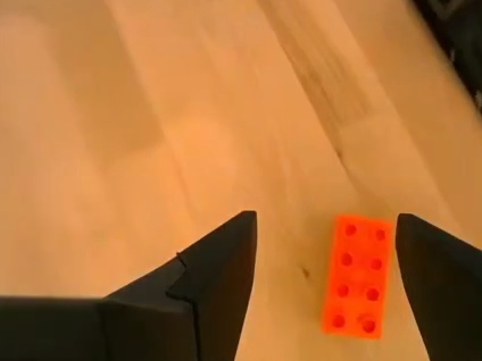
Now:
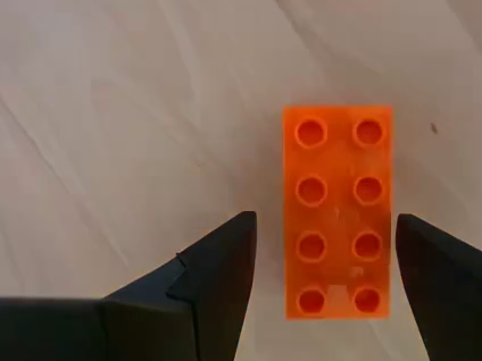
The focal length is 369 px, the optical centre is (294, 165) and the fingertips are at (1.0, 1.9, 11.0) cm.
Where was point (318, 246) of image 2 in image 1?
[346, 291]
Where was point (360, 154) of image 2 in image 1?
[374, 245]
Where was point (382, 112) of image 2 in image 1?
[387, 227]
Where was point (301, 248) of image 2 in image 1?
[337, 290]
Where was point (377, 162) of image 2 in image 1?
[382, 251]
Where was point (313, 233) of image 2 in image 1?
[344, 283]
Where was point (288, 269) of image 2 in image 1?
[328, 302]
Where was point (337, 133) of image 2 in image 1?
[363, 232]
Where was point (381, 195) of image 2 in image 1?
[381, 268]
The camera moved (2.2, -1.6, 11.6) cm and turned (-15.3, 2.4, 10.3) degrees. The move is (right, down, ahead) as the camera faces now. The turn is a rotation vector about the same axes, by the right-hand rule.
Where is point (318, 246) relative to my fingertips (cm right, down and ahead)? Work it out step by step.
In image 1: (346, 291)
Lens distortion: small
Corrected for the turn = (346, 291) rotated by (15.3, -2.4, -10.3) degrees = (340, 179)
Parallax in y = 179 - 246 = -67 px
Pixels from centre = 179 - 165 = 14 px
Depth = (focal length · move down - pixels from centre · move ahead) / parallax = (369 · (-1.6) - 14 · 11.6) / (-67) = (-590.4 - 162.4) / (-67) = -752.8 / (-67) = 11.2 cm
Right of the camera = (x - centre x) · depth / focal length = (318 - 294) · 11.2 / 369 = 0.7 cm
Down from the camera = (y - centre y) · depth / focal length = (246 - 165) · 11.2 / 369 = 2.5 cm
From the fingertips = (right, down, depth) - fingertips = (0.7, 2.5, 11.2) - (1.0, 1.9, 11.0) = (-0.3, 0.6, 0.2) cm
Between the fingers? yes
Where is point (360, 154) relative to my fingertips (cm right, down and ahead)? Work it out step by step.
In image 1: (374, 245)
Lens distortion: small
Corrected for the turn = (374, 245) rotated by (15.3, -2.4, -10.3) degrees = (361, 132)
Parallax in y = 132 - 154 = -22 px
Pixels from centre = 132 - 165 = -33 px
Depth = (focal length · move down - pixels from centre · move ahead) / parallax = (369 · (-1.6) - (-33) · 11.6) / (-22) = (-590.4 - (-382.8)) / (-22) = -207.6 / (-22) = 9.4 cm
Right of the camera = (x - centre x) · depth / focal length = (360 - 294) · 9.4 / 369 = 1.7 cm
Down from the camera = (y - centre y) · depth / focal length = (154 - 165) · 9.4 / 369 = -0.3 cm
From the fingertips = (right, down, depth) - fingertips = (1.7, -0.3, 9.4) - (1.0, 1.9, 11.0) = (0.7, -2.2, -1.6) cm
Between the fingers? no
